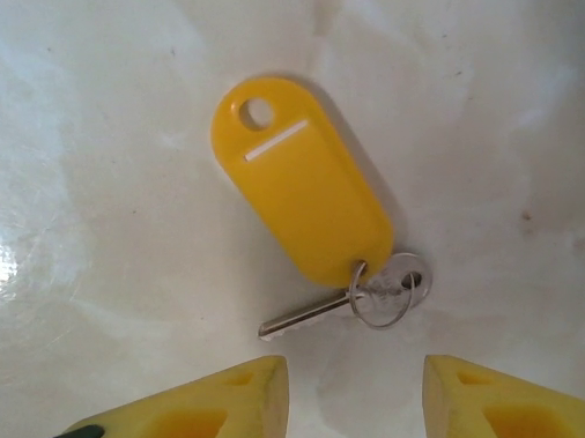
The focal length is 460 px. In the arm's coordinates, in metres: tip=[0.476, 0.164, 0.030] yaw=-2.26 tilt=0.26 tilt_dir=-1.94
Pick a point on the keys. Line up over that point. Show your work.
Keys: at (305, 187)
Going straight down, the gripper lands at: (336, 322)
Error right in the image ≈ -0.006 m
Error up in the image ≈ 0.036 m
Image right, in the arm's axes = (cos(yaw), sin(yaw)) = (cos(-2.26), sin(-2.26)) = (-0.636, -0.772)
Image up, in the arm's axes = (-sin(yaw), cos(yaw)) = (0.772, -0.636)
Move = error right × image right + error up × image up = -0.006 × (-0.636, -0.772) + 0.036 × (0.772, -0.636) = (0.032, -0.018) m
Goal = tip + move = (0.476, 0.164) + (0.032, -0.018) = (0.508, 0.146) m
Length of the move = √(0.032² + (-0.018)²) = 0.037 m
Lined up already (within 0.02 m)? 0.037 ≥ 0.02, so no
